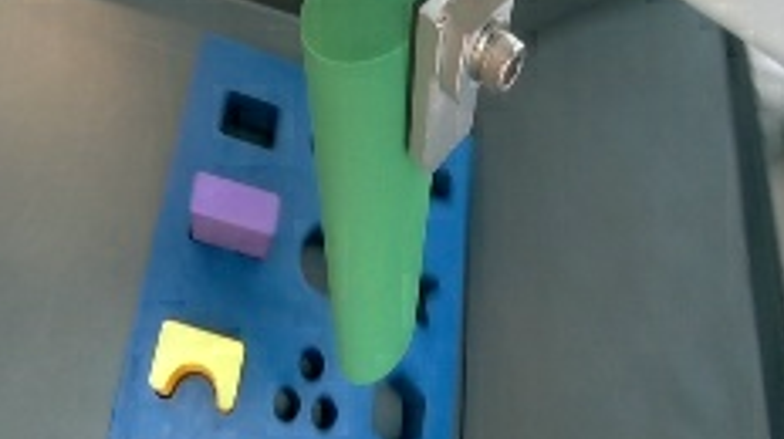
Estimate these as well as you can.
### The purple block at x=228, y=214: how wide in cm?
5.3

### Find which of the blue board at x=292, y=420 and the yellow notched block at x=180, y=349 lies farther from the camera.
blue board

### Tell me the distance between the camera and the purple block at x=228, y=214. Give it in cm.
32.8

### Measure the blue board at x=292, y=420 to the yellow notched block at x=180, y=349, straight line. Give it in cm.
11.0

